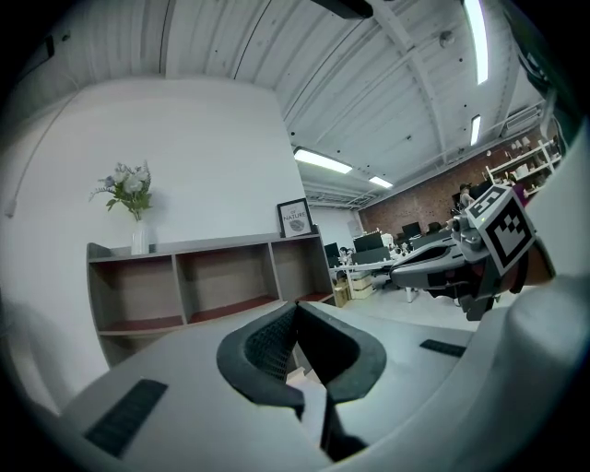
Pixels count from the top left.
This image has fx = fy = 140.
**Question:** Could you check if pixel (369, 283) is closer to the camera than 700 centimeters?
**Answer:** yes

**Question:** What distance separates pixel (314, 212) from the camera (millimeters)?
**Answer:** The depth is 4195 millimeters.

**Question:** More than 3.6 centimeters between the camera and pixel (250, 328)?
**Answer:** yes

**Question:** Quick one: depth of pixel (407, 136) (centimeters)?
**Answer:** Maybe 205 centimeters.

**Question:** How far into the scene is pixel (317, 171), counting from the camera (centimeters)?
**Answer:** Estimated at 287 centimeters.

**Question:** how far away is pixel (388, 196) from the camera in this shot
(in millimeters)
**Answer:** It's 4432 millimeters away.

